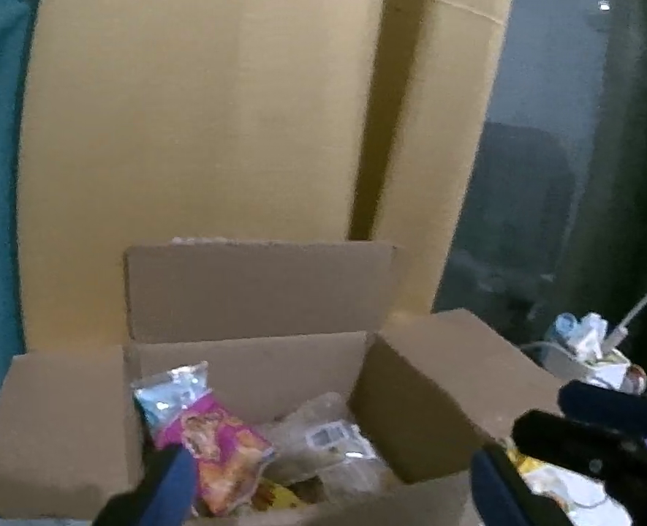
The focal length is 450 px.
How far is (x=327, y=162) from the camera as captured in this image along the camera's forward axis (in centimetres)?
41.3

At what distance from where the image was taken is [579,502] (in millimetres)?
396

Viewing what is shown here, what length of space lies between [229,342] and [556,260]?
68.1cm

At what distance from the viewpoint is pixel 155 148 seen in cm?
33.8

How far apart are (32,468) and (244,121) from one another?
307mm

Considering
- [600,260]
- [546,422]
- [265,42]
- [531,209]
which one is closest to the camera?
[546,422]

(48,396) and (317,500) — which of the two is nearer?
(48,396)

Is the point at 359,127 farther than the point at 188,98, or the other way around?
the point at 359,127

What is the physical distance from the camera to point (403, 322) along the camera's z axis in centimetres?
49.9

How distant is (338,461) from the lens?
398mm

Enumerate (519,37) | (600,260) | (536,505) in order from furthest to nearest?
1. (600,260)
2. (519,37)
3. (536,505)

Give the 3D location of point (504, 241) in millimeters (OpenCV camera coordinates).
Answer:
(321, -46, 758)

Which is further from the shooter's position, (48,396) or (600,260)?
(600,260)

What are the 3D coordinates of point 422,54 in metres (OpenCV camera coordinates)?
(0.086, -0.191, 0.367)

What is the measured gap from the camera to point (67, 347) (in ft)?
1.203

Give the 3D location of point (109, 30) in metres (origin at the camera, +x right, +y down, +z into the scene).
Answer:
(-0.161, -0.186, 0.284)

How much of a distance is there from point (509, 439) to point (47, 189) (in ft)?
1.388

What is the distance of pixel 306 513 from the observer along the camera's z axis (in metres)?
0.230

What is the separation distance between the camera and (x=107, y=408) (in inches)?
11.60

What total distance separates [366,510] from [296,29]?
37.1 cm

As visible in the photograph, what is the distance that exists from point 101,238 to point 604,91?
846 mm

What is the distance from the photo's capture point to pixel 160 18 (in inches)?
11.67

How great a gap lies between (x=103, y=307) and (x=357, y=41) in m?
0.335
